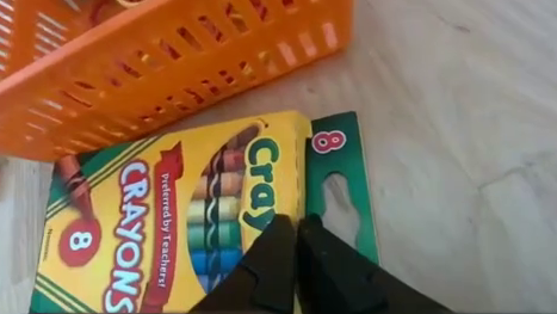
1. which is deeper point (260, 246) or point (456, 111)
point (456, 111)
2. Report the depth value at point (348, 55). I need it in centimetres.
15.9 cm
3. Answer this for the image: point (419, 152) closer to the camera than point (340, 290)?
no
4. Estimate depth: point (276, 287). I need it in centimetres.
6.6 cm
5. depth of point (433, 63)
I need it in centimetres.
14.8 cm
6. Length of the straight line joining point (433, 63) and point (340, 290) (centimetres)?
11.1 cm
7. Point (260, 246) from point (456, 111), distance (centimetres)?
9.4 cm
